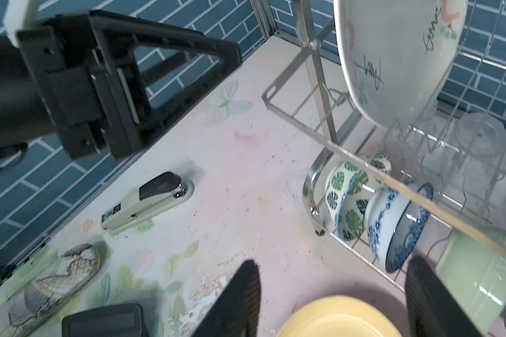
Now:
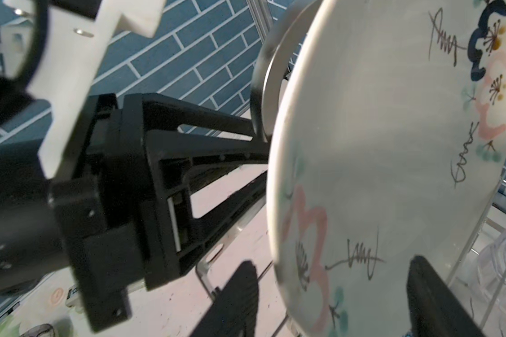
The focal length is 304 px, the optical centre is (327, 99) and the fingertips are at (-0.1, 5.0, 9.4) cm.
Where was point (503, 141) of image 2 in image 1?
[457, 25]
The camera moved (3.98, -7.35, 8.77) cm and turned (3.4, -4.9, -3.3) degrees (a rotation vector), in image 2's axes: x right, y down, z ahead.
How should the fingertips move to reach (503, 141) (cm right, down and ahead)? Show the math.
Match in image 1: (457, 25)
Lens distortion: small, but non-square pixels can throw off triangulation
Estimated depth ≈ 21.8 cm
Right of the camera ≈ 12.5 cm
Down from the camera ≈ 2.8 cm
From the fingertips = (right, down, depth) − fingertips = (12.5, 2.8, 21.8) − (-0.1, 5.0, 9.4) = (12.6, -2.2, 12.4) cm
Would the fingertips close on that exact spot? no
